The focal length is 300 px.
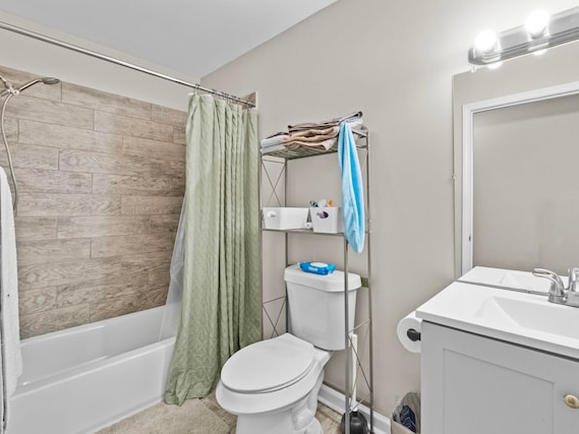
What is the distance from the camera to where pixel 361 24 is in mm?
1662

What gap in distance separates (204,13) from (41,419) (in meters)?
2.38

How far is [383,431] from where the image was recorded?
1592 millimetres

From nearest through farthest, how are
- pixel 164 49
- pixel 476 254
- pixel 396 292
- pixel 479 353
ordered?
1. pixel 479 353
2. pixel 476 254
3. pixel 396 292
4. pixel 164 49

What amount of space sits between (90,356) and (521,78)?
2.90m

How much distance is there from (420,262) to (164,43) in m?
2.29

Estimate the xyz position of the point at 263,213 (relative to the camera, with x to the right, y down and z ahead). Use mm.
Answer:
(-166, -18, 1855)

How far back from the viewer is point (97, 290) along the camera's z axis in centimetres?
217

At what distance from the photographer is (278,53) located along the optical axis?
208cm

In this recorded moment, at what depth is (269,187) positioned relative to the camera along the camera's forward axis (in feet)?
7.26

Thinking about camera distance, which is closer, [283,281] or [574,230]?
[574,230]

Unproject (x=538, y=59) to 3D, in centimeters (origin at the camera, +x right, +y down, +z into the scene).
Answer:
(96, -61, 114)

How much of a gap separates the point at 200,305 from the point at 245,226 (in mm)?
623

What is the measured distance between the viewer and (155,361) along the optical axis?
1.83 m

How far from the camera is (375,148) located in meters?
1.62

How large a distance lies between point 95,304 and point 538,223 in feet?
8.79

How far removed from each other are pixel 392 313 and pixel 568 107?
1146mm

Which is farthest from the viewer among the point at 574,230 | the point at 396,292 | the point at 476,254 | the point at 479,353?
the point at 396,292

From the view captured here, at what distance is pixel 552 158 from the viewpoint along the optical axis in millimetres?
1142

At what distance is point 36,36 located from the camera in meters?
1.36

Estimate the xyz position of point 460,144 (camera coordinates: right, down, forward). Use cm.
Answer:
(76, -32, 132)

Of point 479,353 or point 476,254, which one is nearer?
point 479,353

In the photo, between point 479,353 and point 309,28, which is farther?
point 309,28
